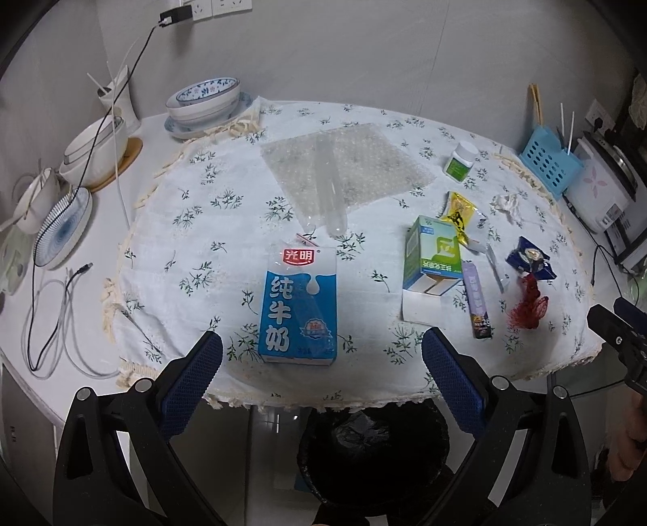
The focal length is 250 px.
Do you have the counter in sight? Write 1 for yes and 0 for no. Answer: 1
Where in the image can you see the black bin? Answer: (364, 453)
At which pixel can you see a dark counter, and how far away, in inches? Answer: This photo doesn't show any dark counter.
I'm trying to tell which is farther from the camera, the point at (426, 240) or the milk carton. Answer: The point at (426, 240)
